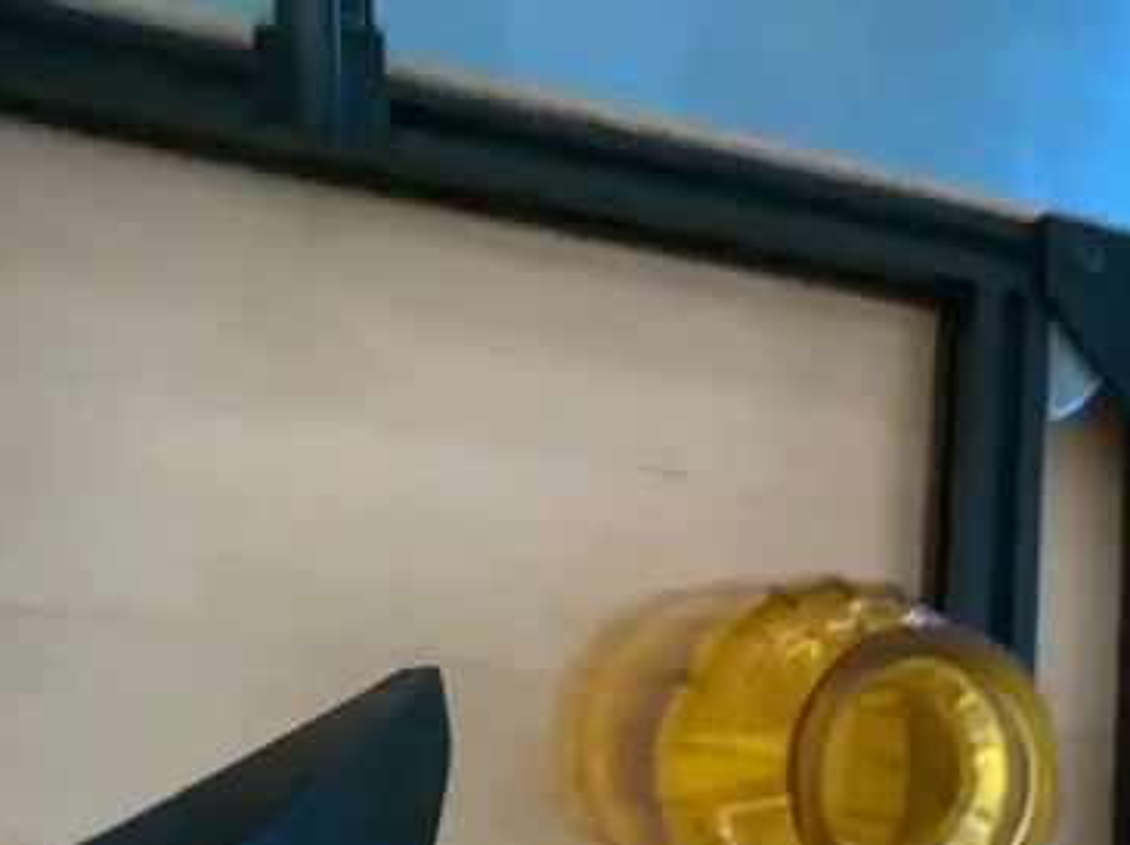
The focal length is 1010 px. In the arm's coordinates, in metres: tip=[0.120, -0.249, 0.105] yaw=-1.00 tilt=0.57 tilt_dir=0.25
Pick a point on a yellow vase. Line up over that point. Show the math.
Yellow vase: at (828, 759)
Spot straight below the gripper: (730, 732)
Error right in the picture ≈ 0.009 m
Error up in the picture ≈ -0.004 m
Picture right, in the arm's axes = (cos(yaw), sin(yaw)) = (cos(-1.00), sin(-1.00)) = (0.540, -0.841)
Picture up, in the arm's axes = (-sin(yaw), cos(yaw)) = (0.841, 0.540)
Move = error right × picture right + error up × picture up = 0.009 × (0.540, -0.841) + (-0.004) × (0.841, 0.540) = (0.001, -0.010) m
Goal = tip + move = (0.120, -0.249) + (0.001, -0.010) = (0.121, -0.259) m
Length of the move = √(0.001² + (-0.010)²) = 0.010 m
Lined up before the move (within 0.02 m)? 0.010 < 0.02, so yes
